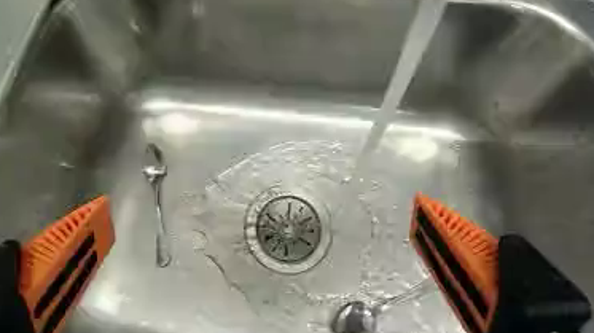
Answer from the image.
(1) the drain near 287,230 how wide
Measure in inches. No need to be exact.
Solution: 4 in.
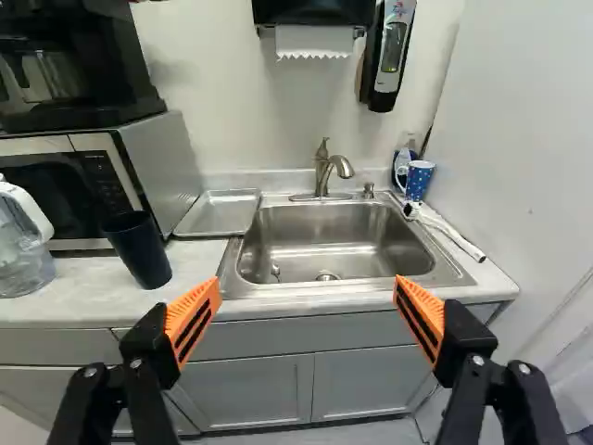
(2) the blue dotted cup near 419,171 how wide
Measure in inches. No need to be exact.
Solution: 5 in.
